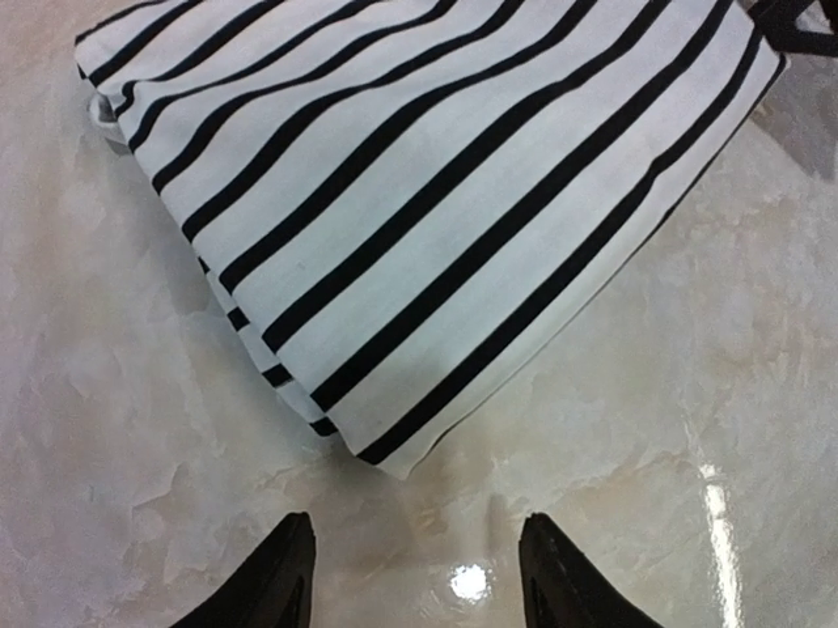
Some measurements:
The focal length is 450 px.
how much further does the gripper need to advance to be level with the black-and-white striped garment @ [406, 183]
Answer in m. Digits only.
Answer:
0.046
